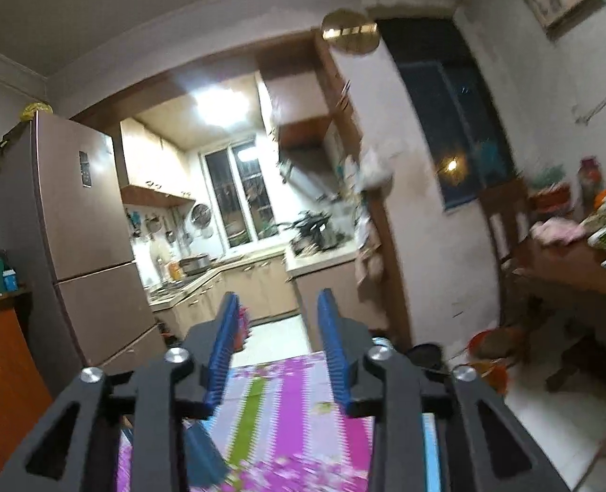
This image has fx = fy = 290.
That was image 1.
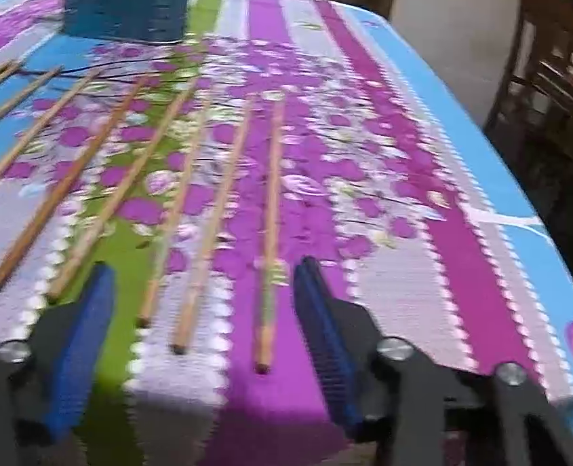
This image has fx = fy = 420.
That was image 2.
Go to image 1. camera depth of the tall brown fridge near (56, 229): 2.6 ft
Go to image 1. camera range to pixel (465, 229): 5.0 ft
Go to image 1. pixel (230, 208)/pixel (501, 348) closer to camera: Pixel (501, 348)
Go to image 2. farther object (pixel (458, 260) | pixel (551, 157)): Pixel (551, 157)
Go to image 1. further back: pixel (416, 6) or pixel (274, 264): Pixel (274, 264)
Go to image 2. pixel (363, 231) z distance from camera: 0.8 ft
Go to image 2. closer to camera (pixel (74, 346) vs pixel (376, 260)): Pixel (74, 346)
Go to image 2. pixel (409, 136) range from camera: 1.1 ft
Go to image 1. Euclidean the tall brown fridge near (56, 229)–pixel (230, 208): 9.5 ft
